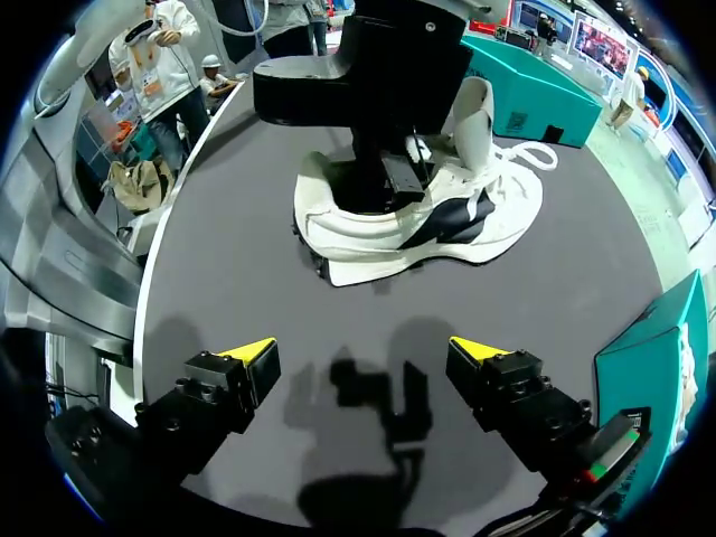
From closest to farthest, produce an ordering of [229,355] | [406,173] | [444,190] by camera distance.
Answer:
[229,355]
[406,173]
[444,190]

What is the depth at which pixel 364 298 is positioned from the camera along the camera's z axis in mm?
236

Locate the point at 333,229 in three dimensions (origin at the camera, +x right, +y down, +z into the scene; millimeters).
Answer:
(-23, -22, 185)

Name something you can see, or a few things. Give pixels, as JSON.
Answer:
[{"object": "teal shoebox", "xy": [660, 358]}]

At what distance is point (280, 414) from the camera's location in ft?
0.607

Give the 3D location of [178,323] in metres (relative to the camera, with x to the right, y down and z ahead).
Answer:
(-0.241, 0.087, 0.232)

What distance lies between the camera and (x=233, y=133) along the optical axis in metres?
0.418

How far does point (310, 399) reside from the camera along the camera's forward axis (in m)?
0.192

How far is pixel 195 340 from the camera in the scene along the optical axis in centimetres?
22.2

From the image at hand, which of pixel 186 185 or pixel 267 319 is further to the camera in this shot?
pixel 186 185

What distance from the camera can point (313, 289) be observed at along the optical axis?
0.243 metres

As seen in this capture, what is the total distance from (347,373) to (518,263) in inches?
8.87

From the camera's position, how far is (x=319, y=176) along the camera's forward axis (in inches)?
7.40

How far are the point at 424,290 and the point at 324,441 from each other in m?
0.182

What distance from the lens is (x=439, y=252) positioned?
0.230 m

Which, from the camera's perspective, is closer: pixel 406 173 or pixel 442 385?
pixel 406 173

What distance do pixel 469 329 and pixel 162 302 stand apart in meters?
0.396

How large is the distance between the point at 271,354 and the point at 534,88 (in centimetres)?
48.9
